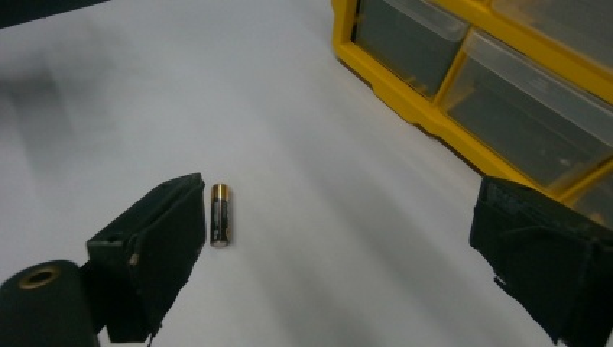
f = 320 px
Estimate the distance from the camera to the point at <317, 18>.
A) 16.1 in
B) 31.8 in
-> A
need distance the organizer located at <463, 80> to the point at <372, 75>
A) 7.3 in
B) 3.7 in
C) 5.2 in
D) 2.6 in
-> B
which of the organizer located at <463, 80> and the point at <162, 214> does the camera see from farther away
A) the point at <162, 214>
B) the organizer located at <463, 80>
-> B
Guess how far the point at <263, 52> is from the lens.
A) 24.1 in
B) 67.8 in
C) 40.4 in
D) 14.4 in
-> D
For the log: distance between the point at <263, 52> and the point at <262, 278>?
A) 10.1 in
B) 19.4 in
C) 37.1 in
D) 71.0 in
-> A
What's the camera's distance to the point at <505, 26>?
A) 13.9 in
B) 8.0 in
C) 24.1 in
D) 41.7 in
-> B
